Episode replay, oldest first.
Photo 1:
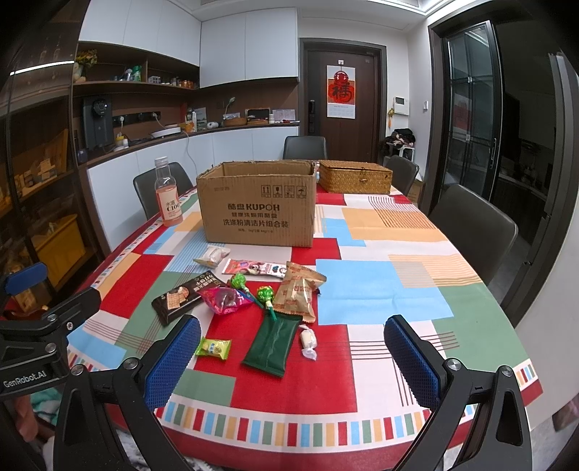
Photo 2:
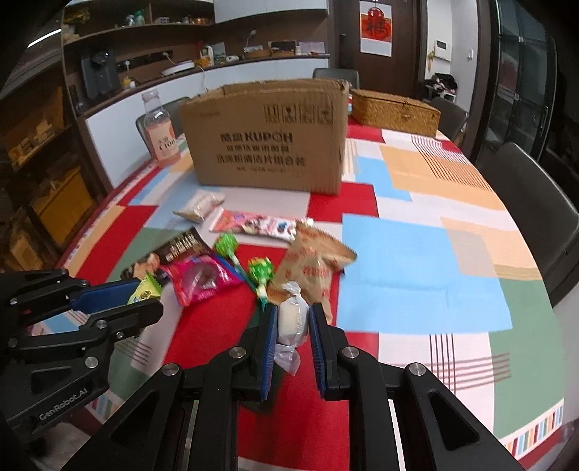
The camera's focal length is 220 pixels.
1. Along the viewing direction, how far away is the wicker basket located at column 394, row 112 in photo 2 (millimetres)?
Looks like 485 millimetres.
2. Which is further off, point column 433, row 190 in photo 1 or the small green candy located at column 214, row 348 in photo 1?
Point column 433, row 190 in photo 1 is deeper.
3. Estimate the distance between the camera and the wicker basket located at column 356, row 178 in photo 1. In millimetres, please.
I'd say 730 millimetres.
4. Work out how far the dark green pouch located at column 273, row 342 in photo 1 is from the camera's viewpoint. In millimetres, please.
It's about 253 millimetres away.
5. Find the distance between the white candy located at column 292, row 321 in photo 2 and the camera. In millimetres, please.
Its depth is about 113 millimetres.
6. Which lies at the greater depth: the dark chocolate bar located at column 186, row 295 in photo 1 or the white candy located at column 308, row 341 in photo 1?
The dark chocolate bar.
